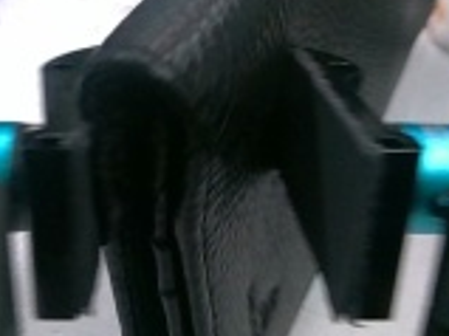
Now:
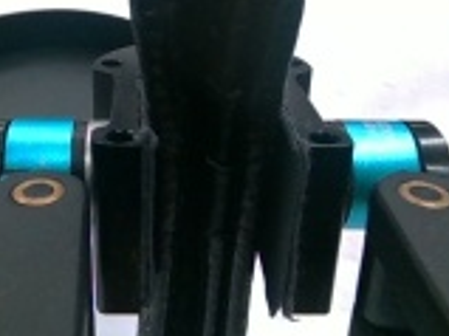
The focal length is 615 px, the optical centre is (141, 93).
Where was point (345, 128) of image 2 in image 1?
on the gripper
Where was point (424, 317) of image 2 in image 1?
on the gripper
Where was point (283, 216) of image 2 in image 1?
on the gripper
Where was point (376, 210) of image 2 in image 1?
on the gripper
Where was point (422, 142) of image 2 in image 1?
on the gripper
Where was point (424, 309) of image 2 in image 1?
on the gripper
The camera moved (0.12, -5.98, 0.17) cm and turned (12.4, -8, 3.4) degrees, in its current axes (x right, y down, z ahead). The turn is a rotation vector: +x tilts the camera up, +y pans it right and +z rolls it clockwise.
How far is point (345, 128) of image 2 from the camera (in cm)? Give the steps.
Match in image 1: it moves with the camera, so can't triangulate
Depth ~ 7.9 cm
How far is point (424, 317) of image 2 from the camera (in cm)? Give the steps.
Match in image 1: it moves with the camera, so can't triangulate
Depth ~ 5.7 cm
